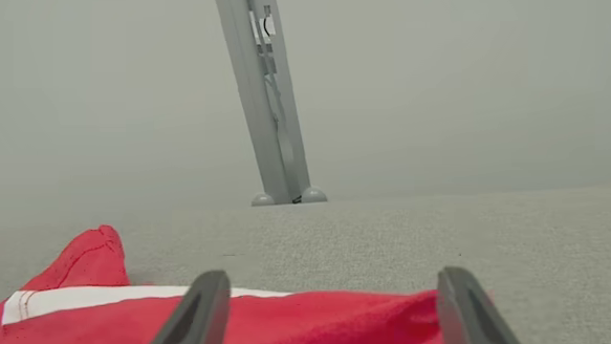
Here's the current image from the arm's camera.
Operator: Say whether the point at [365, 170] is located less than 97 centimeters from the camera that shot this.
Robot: Yes.
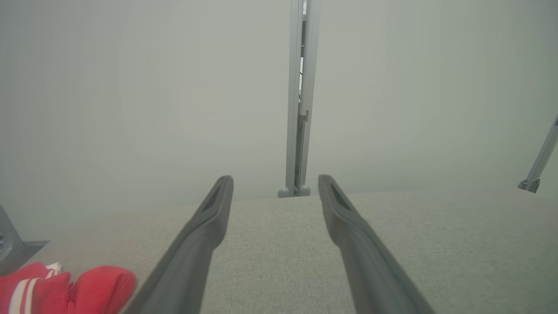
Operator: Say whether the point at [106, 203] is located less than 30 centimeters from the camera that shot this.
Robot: No.
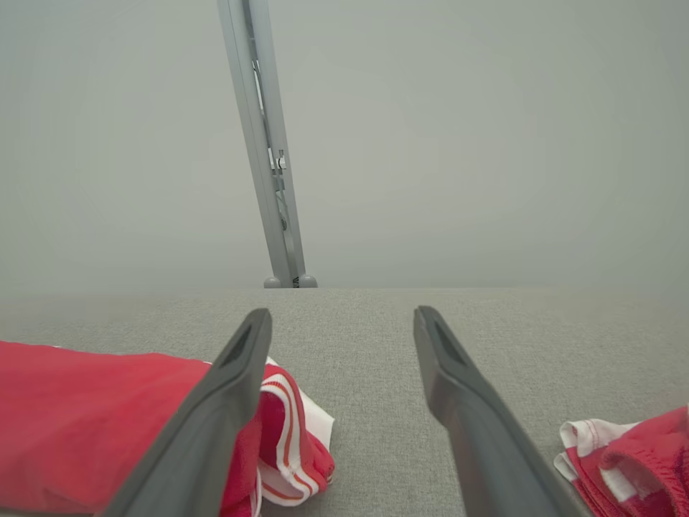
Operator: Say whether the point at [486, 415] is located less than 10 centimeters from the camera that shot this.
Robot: Yes.
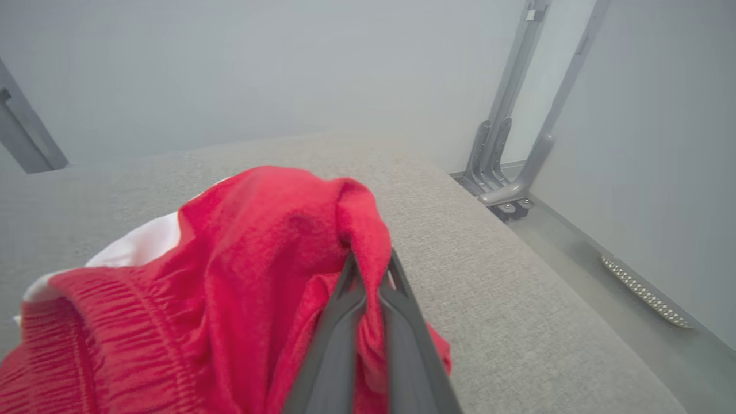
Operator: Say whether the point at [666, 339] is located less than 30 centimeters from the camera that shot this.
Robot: No.
